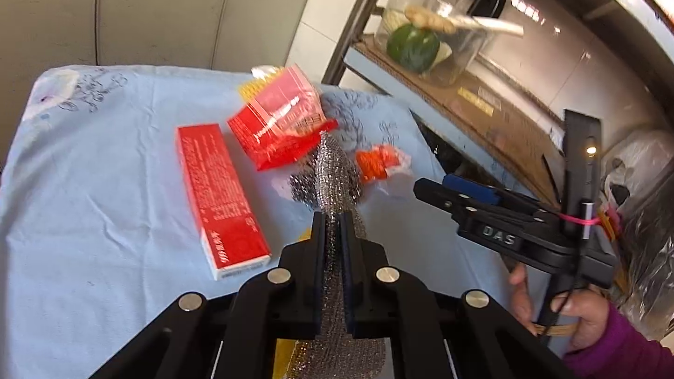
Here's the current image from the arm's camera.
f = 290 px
Prompt: Is the width of the red plastic wrapper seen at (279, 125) smaller than 0.2 meters? Answer yes or no.
Response: yes

Prompt: Looking through the camera, how would the red carton seen at (233, 241) have to move, left/right, up/down and forward/back, to end up at the red plastic wrapper seen at (279, 125)? Report lengths in meters. Use signs: + is right and up and forward.
Response: (0.020, 0.084, 0.075)

